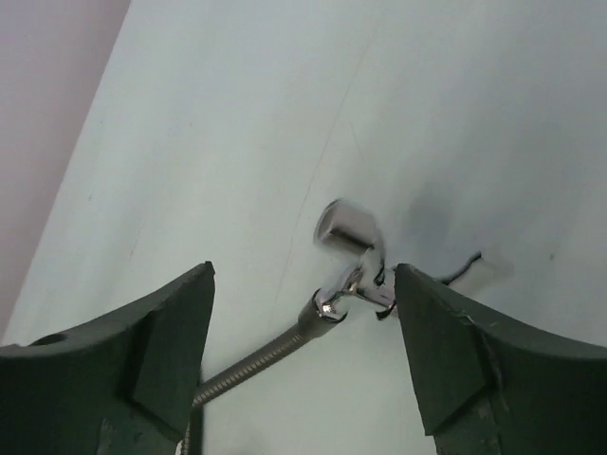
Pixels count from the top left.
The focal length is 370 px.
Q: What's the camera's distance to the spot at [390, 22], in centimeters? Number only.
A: 25.6
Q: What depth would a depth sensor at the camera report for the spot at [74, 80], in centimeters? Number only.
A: 54.3
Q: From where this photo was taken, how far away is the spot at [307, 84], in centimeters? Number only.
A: 29.0
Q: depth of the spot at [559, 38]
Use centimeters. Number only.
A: 19.1
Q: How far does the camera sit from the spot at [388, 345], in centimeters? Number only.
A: 21.4
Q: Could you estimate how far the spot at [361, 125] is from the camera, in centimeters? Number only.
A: 25.4
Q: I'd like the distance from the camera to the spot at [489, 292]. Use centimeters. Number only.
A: 18.8
